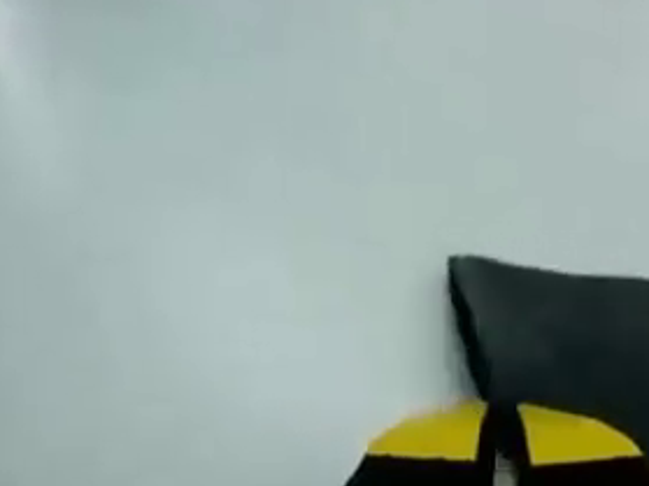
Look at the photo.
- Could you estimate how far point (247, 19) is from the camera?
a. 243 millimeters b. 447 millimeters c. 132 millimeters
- b
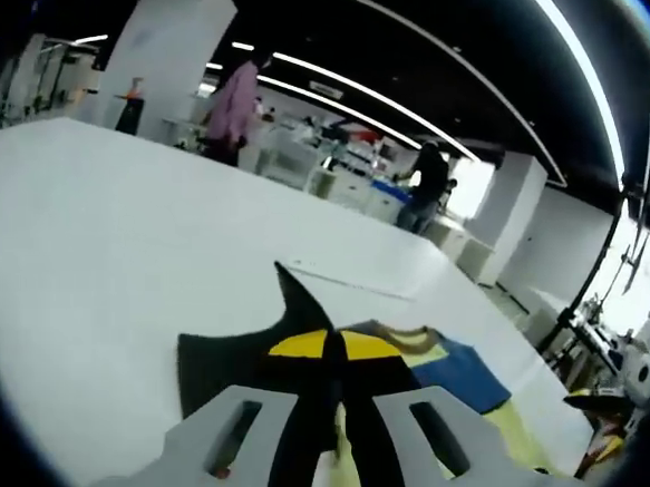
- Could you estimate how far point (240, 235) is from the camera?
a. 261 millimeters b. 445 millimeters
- b
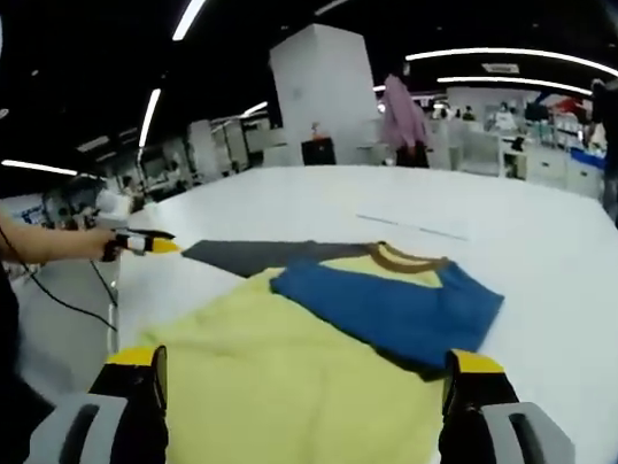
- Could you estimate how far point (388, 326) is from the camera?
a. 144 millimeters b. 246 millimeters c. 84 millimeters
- b
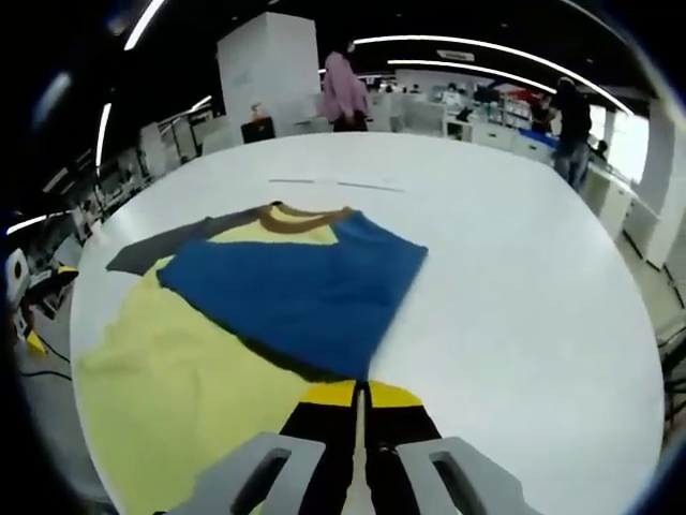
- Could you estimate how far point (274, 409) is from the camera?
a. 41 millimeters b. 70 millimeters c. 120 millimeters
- c
